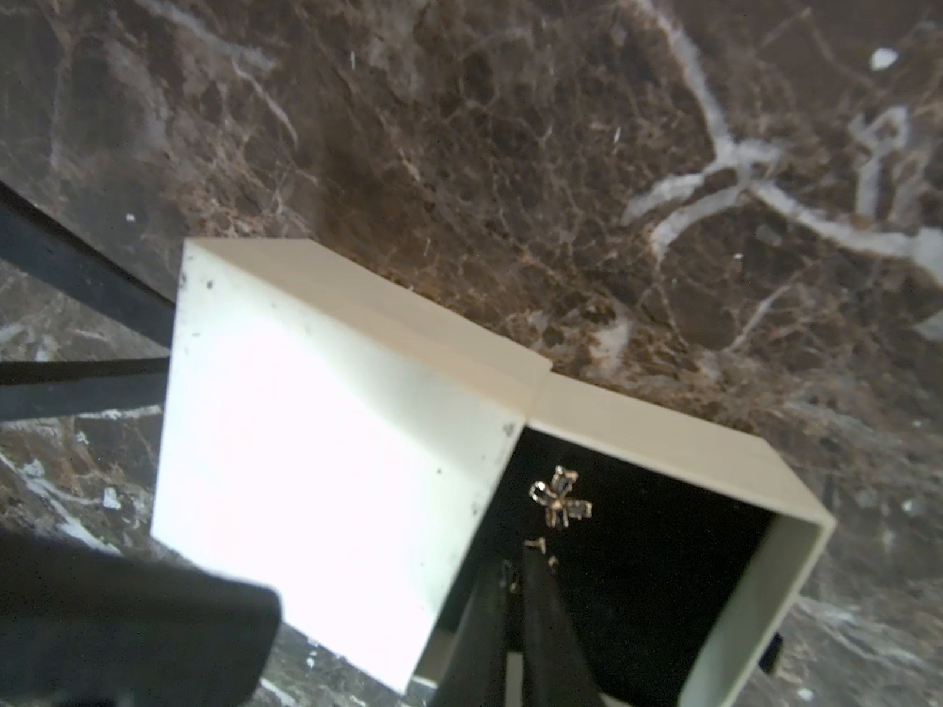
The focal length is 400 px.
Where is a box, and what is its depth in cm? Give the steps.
Location: (364, 428)
Edges: (169, 384), (764, 647)
Apparent size = √((764 − 169)² + (647 − 384)²) = 651 px
True size ≈ 14.1 cm
Distance = focal length × true size ÷ apparent size = 400 × 14.1 ÷ 651 = 8.7 cm
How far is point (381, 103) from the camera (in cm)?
10.3
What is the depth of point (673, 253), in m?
0.097
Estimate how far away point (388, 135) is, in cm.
10.4
